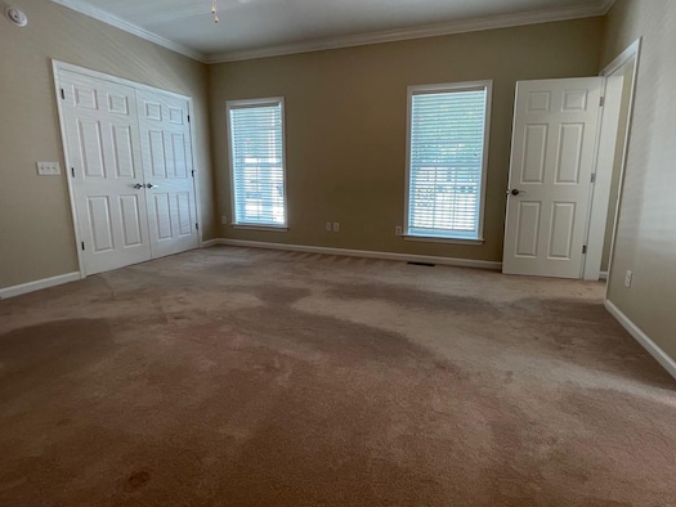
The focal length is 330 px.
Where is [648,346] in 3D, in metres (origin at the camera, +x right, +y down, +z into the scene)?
(2.02, 0.60, 2.03)

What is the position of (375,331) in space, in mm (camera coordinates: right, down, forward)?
(289, 561, 2460)

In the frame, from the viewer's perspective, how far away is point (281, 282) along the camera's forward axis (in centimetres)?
362

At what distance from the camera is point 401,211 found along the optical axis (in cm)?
428

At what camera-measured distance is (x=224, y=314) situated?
281 centimetres

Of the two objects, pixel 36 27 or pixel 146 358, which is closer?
pixel 146 358

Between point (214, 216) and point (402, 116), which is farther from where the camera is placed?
point (214, 216)

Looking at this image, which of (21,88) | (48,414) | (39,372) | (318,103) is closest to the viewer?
(48,414)

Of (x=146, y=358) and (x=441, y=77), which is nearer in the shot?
(x=146, y=358)

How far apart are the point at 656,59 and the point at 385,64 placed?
2.71 metres

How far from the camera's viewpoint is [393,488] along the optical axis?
1241 millimetres

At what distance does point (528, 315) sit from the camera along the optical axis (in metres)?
2.61

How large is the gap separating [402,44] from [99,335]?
419cm

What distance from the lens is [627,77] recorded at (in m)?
3.03

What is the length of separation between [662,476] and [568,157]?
299cm

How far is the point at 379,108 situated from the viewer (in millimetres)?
4101

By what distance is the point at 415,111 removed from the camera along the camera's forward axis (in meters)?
3.95

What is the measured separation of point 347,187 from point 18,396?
3.57 m

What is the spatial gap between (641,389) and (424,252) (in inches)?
108

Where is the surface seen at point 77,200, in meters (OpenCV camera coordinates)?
(-2.74, -0.59, 3.74)

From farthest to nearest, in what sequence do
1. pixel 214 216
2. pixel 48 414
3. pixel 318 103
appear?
pixel 214 216 → pixel 318 103 → pixel 48 414

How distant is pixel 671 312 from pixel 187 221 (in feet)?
17.6

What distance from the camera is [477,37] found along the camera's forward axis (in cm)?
350
